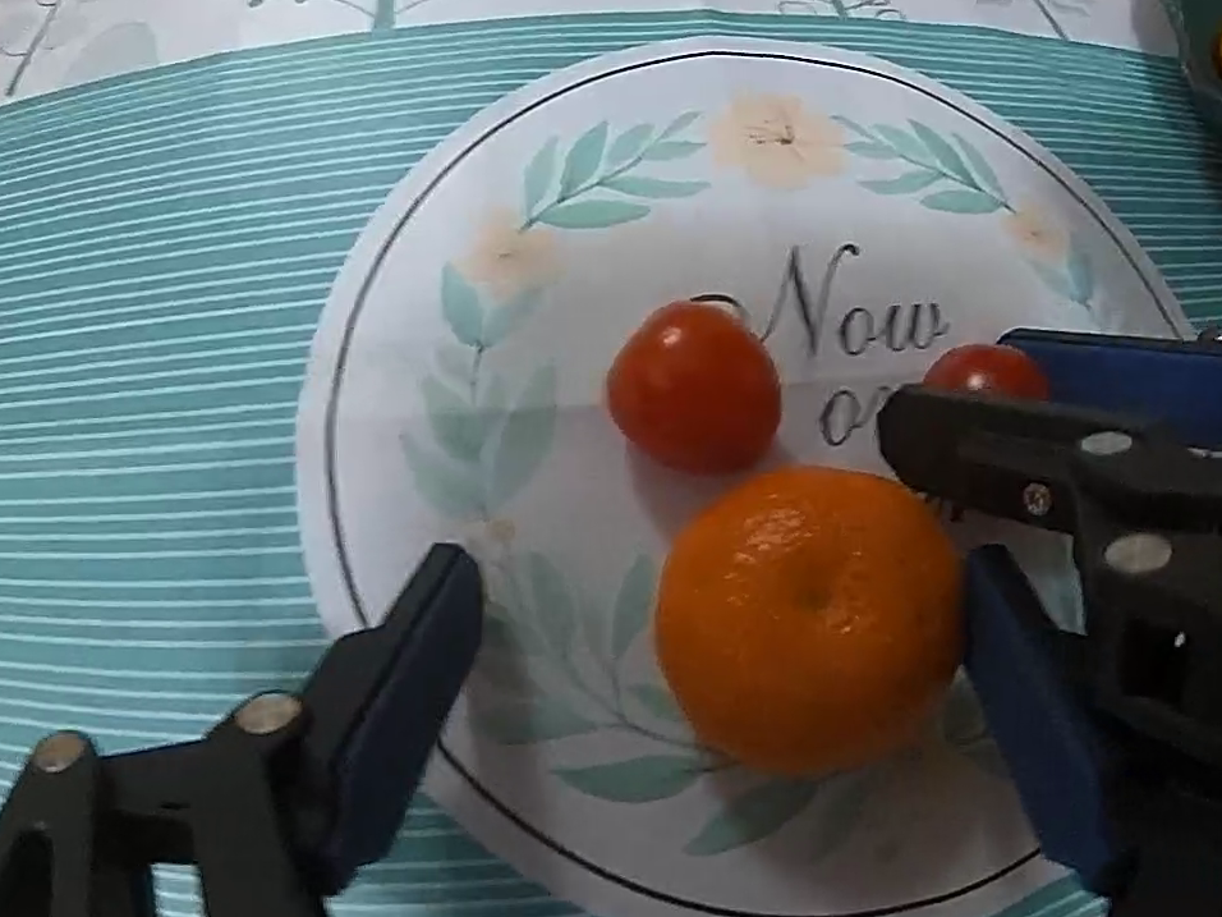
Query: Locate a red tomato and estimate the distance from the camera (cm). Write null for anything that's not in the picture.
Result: [694, 386], 12.3 cm
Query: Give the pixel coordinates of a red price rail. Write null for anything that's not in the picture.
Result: null
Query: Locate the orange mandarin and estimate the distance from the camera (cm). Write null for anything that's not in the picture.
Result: [805, 615], 9.7 cm
